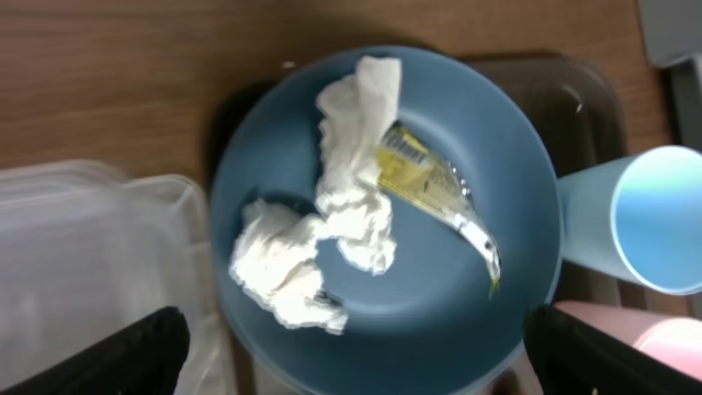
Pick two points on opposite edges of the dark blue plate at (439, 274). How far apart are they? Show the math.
True size ~ 19.6 cm
Edges: (211, 220), (558, 220)
Apparent size = 558 - 211 = 347 px
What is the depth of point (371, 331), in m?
0.234
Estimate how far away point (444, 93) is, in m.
0.219
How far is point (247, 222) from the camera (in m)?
0.200
